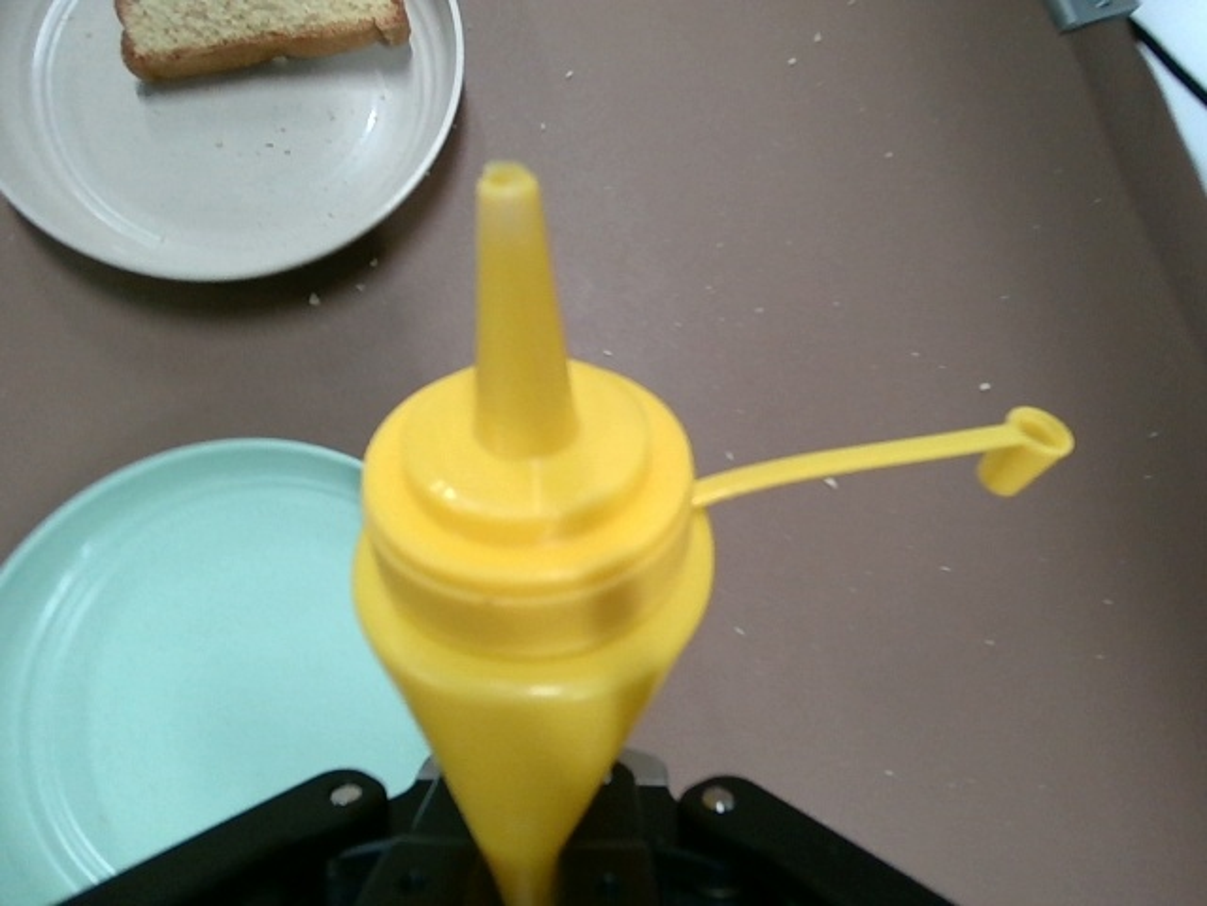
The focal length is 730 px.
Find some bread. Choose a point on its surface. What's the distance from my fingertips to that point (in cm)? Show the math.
Where the fingertips would meet: pixel (559, 721), depth ≈ 16.4 cm
Bread: pixel (174, 38), depth ≈ 29.5 cm
Forward = object depth - fingertip depth = 29.5 - 16.4 = 13.1 cm
Right of the fingertips ≈ -16.6 cm
Down from the fingertips ≈ -23.0 cm
Straight-line distance = √(forward² + right² + down²) = √(13.1² + (-16.6)² + (-23.0)²) = 31.2 cm
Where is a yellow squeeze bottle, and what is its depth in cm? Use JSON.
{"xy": [534, 576], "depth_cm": 8.3}
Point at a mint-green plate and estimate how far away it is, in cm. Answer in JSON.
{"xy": [191, 671], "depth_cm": 27.9}
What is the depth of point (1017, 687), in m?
0.32
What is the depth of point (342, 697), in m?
0.28
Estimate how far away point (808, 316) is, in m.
0.33
